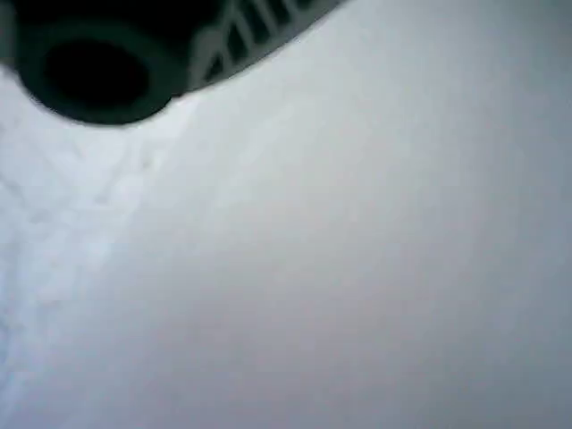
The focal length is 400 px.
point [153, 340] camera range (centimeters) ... 21.4
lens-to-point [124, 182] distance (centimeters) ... 21.0
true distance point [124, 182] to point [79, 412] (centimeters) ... 12.1
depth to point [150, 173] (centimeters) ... 21.2
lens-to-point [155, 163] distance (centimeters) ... 21.2
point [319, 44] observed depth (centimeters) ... 22.2
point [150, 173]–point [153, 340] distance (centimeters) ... 8.8
